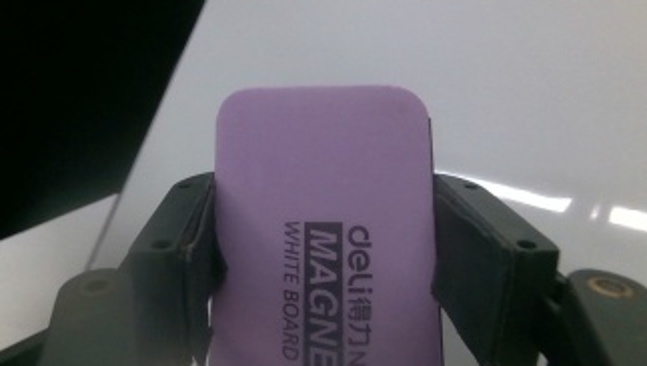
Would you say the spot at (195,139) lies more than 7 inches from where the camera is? yep
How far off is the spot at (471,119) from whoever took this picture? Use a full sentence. The photo places the spot at (471,119) at a depth of 7.1 inches.
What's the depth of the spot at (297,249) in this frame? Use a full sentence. From the lens, the spot at (297,249) is about 3.4 inches away.
